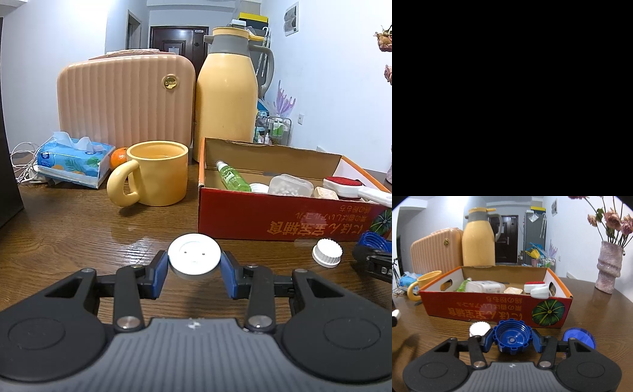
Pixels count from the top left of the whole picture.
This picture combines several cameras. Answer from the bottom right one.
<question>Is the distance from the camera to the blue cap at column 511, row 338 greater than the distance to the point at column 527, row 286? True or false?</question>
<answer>False</answer>
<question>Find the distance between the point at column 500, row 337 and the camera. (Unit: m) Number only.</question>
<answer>0.137</answer>
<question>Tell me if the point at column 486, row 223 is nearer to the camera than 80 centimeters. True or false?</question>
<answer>True</answer>
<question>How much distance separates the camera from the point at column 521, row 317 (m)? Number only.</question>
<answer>0.198</answer>
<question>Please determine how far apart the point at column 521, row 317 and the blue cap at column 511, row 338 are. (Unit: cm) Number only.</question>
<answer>6.6</answer>
